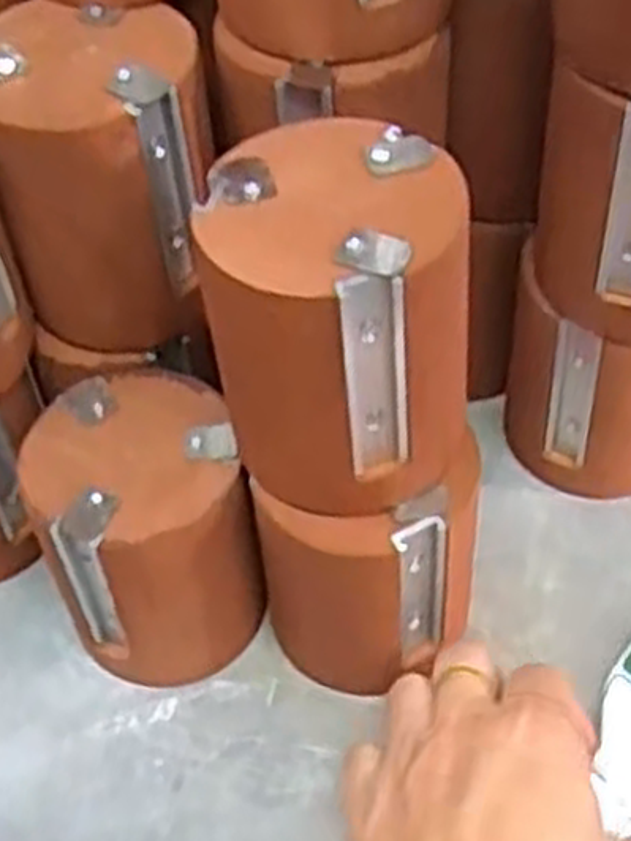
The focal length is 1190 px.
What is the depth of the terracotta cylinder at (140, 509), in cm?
45.0
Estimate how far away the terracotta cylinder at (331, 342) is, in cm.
37.4
